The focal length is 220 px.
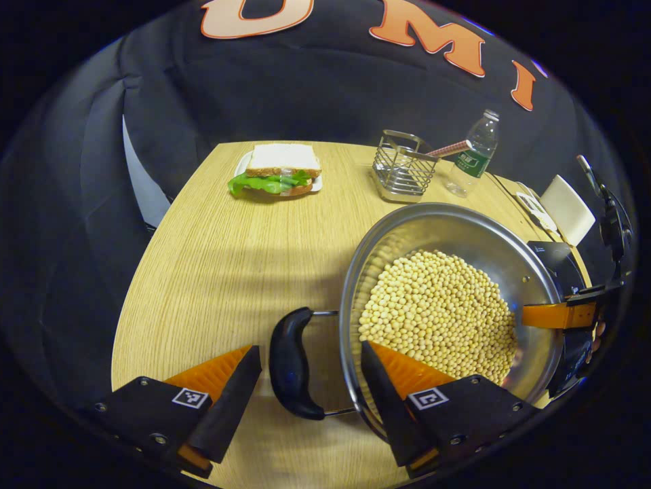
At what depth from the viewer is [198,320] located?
16.1cm

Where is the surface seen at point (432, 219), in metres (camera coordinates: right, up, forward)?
(0.108, 0.029, 0.195)

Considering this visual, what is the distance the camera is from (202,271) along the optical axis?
0.641ft

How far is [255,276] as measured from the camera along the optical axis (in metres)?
0.20

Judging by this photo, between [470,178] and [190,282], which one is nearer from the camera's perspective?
[190,282]

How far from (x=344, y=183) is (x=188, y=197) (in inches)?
9.47

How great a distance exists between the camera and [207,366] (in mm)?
92

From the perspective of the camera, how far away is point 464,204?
1.067ft

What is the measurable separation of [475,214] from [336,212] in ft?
0.57

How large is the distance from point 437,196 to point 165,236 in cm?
42.2

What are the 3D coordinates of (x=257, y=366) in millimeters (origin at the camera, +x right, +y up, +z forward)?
(-44, -94, 119)

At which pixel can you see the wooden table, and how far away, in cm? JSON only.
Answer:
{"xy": [225, 258], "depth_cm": 20.9}

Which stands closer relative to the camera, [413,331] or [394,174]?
[413,331]

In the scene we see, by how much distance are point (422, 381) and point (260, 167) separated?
0.29 meters

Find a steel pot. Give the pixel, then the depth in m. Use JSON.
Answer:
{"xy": [456, 234], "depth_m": 0.214}

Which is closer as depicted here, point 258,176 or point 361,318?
point 361,318

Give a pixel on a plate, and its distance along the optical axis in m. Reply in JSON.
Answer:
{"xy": [317, 184], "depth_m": 0.299}

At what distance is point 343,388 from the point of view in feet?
0.46

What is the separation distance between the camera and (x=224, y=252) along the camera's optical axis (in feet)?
0.70

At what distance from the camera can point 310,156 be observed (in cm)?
28.8
